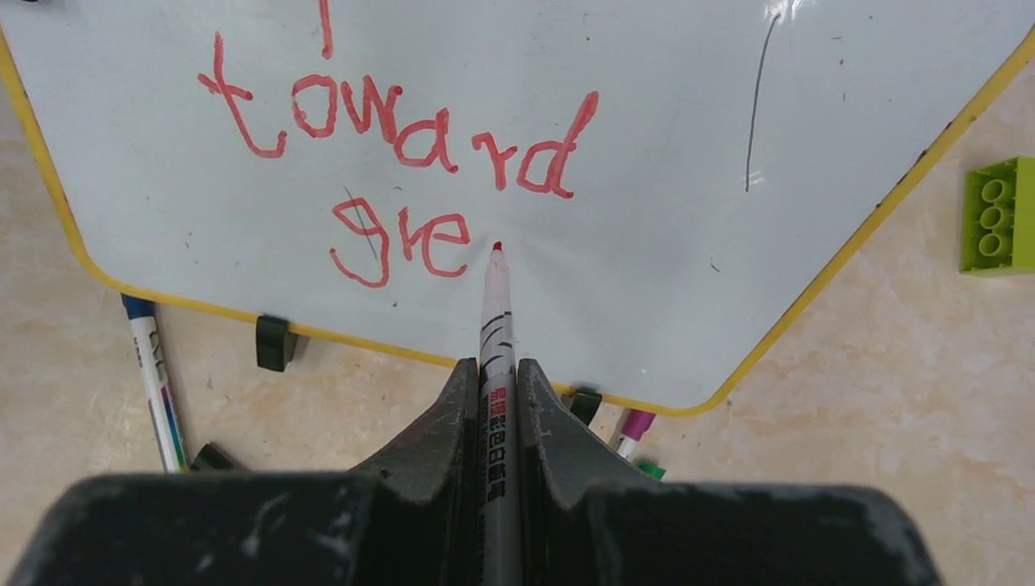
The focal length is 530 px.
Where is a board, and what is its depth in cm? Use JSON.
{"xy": [299, 151], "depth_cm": 18.5}
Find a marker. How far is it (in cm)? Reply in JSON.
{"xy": [138, 305], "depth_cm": 25.6}
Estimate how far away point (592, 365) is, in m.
0.25
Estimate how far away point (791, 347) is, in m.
0.30
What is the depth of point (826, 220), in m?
0.19
